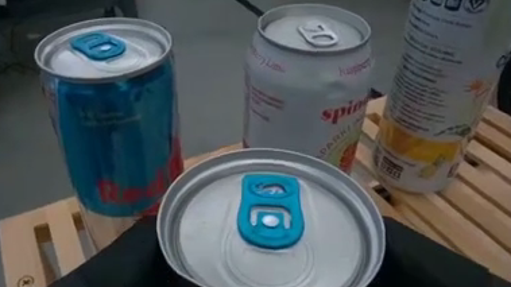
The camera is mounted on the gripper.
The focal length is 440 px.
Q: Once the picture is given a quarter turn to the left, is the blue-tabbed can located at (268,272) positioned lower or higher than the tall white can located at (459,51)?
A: lower
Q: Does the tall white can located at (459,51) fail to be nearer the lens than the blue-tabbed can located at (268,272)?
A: yes
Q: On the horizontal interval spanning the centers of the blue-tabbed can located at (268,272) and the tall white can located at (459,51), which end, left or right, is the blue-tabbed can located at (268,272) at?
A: left
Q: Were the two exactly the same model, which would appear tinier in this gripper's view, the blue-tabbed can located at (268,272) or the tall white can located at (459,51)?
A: the tall white can
